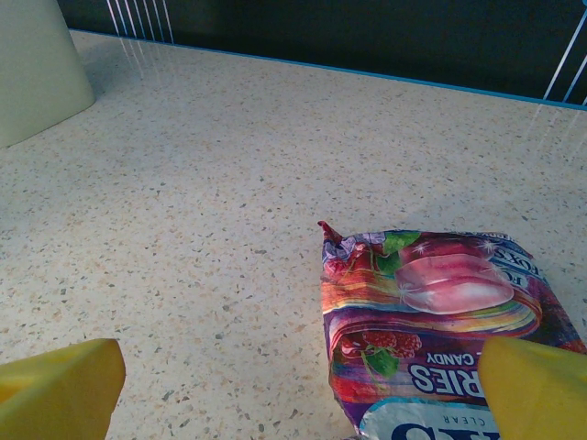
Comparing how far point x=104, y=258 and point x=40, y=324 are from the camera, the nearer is point x=40, y=324.
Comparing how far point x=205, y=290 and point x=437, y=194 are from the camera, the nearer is point x=205, y=290.
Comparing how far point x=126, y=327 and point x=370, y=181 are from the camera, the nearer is point x=126, y=327.
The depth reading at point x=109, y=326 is 7.7 inches.
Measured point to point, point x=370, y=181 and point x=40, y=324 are 9.2 inches apart.
